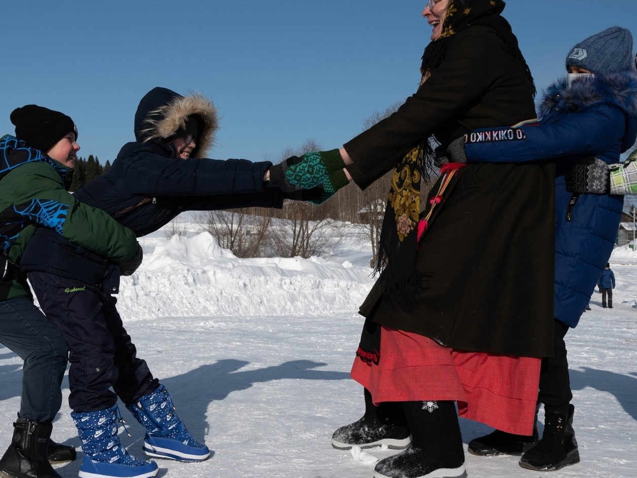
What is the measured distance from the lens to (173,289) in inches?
532

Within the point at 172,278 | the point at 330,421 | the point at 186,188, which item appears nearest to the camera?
the point at 186,188

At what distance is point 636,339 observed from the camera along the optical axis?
35.9 feet

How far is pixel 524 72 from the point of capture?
3220 mm

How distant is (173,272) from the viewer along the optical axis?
14.0 meters

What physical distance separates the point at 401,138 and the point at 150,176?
1.02 m

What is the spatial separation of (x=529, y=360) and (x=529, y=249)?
437mm

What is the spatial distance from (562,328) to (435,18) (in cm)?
144

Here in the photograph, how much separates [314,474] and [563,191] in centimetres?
158

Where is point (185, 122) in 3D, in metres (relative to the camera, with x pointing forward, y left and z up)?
(3.24, 0.58, 0.51)

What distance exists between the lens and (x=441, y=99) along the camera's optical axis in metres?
2.97

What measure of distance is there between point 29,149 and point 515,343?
7.24ft

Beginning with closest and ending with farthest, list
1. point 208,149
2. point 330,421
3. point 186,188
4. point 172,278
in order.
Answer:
point 186,188, point 208,149, point 330,421, point 172,278

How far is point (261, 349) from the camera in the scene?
816 centimetres

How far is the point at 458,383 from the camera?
3.09 metres

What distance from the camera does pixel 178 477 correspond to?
130 inches

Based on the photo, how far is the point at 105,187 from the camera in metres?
3.20

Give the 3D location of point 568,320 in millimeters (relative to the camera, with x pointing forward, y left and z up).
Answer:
(3238, -1013, -330)

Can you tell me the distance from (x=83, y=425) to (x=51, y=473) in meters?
0.22

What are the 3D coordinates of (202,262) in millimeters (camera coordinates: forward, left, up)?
(15576, 2390, -485)

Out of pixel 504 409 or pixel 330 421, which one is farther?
pixel 330 421

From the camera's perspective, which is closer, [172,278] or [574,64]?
[574,64]
